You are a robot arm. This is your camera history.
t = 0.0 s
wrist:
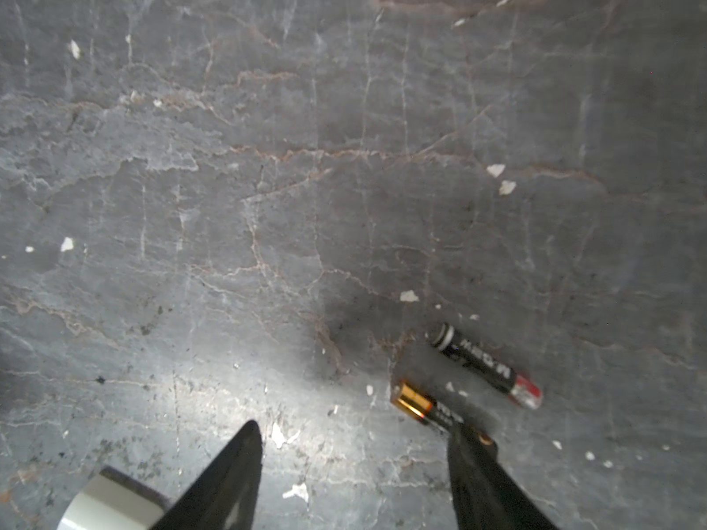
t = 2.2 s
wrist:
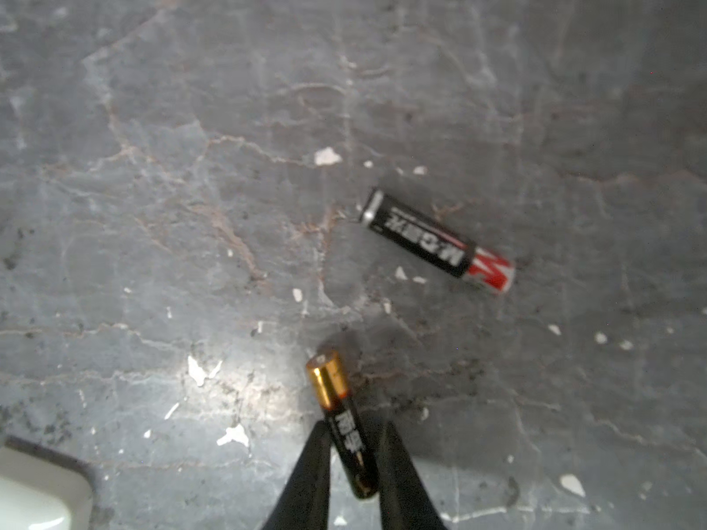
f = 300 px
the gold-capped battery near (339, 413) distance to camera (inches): 3.5
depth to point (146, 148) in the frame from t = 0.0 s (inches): 4.5
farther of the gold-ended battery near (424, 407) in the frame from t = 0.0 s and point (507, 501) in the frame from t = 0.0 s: gold-ended battery near (424, 407) in the frame from t = 0.0 s
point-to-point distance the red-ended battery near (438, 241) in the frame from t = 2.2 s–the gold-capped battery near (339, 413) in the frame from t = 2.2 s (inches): 2.2
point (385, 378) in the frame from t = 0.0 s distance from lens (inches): 4.6
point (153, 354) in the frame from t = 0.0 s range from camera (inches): 4.8
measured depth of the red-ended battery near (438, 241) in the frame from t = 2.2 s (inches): 3.0
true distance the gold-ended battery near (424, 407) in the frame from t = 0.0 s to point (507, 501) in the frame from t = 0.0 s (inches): 2.2
